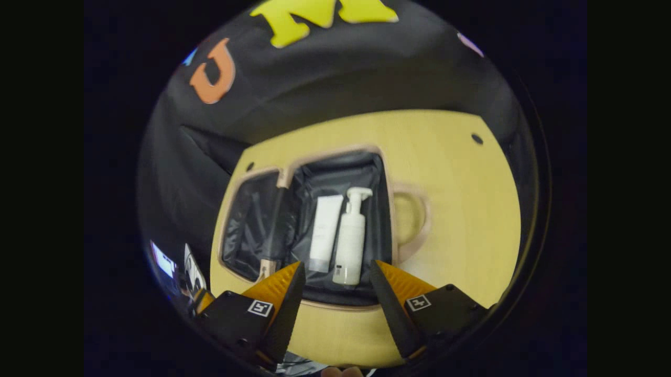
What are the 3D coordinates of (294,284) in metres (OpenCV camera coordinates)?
(-0.026, 0.063, 0.105)

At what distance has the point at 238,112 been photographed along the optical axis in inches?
18.02

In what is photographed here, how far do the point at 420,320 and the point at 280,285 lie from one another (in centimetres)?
8.9

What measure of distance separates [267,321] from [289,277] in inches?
2.14

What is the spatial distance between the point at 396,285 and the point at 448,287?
0.037 m

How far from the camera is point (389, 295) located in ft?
0.293

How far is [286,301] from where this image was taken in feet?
0.274

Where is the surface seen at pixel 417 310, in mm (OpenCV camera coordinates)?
(43, 61, 63)

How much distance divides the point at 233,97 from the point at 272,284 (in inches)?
24.22

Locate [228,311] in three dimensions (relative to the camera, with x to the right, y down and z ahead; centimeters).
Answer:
(-5.3, 6.3, 5.9)

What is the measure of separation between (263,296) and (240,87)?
2.047 feet

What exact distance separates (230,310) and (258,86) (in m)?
0.627

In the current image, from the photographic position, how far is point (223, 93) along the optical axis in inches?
14.00

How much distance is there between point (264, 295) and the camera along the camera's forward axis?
8.7cm

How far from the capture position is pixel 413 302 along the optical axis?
2.77 inches

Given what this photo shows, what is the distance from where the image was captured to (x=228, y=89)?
1.153ft

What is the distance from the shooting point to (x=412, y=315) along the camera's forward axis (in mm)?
61

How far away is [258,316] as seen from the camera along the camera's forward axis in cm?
6.0
